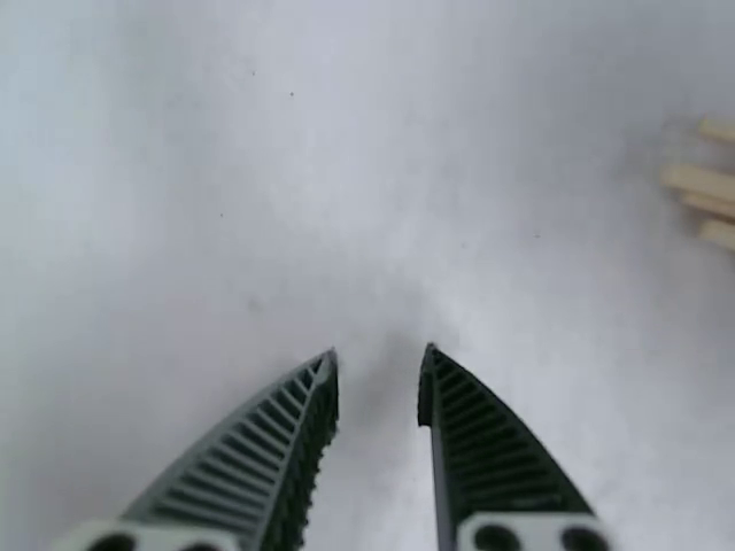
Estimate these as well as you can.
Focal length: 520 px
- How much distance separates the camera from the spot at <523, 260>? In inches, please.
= 5.5
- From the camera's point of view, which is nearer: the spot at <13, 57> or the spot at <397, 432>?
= spot at <397, 432>
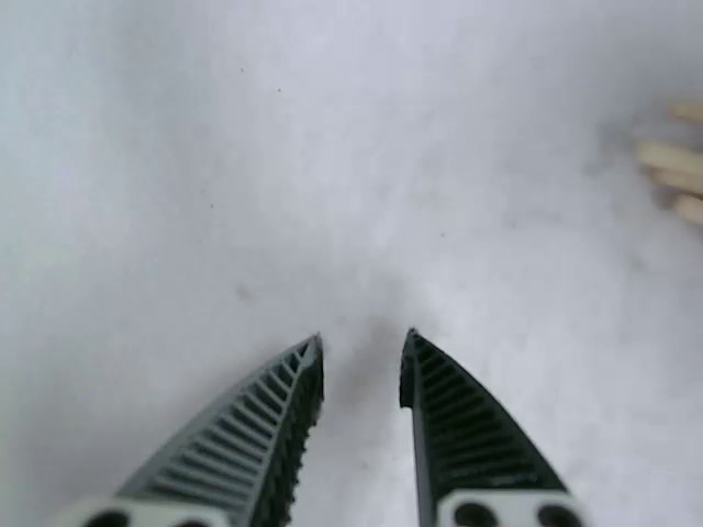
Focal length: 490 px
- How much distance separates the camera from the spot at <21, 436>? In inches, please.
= 7.1
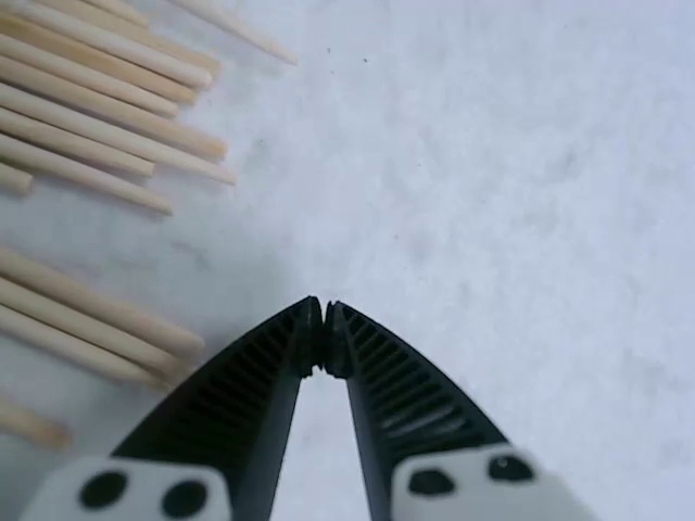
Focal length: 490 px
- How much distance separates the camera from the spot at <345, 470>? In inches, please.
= 6.3
